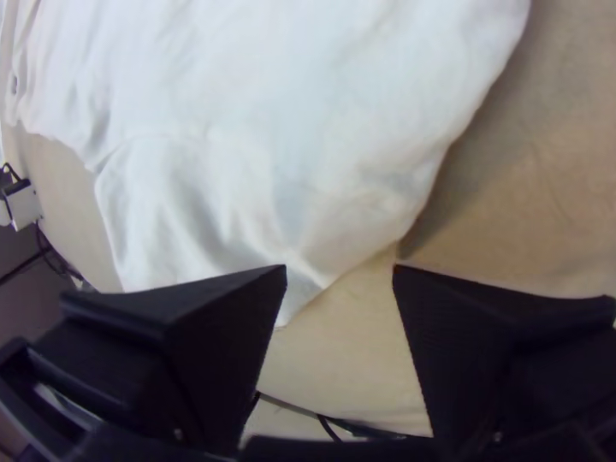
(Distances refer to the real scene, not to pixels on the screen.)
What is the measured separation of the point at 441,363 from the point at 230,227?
0.333 ft

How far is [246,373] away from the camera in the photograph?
78 mm

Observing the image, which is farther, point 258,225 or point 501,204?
point 258,225

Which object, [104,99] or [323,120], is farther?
[104,99]

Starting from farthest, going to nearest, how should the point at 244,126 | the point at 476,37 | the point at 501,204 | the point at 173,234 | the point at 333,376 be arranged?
the point at 333,376 > the point at 173,234 > the point at 244,126 > the point at 501,204 > the point at 476,37

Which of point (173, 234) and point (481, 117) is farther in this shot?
point (173, 234)

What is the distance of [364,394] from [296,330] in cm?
7.2

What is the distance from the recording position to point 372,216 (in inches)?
3.98

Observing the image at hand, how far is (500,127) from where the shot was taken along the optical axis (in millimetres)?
78

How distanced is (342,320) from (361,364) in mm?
39

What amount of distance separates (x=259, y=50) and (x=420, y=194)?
0.267 feet

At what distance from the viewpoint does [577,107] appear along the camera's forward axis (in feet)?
0.201

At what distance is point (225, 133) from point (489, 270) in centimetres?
12.4

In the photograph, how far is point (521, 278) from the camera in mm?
99

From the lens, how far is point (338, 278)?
0.131m

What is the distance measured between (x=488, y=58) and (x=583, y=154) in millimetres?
51

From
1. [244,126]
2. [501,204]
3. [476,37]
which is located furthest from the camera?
[244,126]

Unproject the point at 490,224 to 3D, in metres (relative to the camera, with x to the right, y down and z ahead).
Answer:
(0.068, -0.001, 0.095)

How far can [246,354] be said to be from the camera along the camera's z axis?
0.254 ft

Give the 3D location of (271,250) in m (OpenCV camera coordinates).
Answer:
(-0.016, 0.008, 0.125)

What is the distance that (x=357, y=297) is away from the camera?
0.135 metres

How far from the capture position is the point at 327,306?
0.145 meters

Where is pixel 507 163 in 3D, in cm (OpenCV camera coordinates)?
(6.8, -2.2, 8.2)
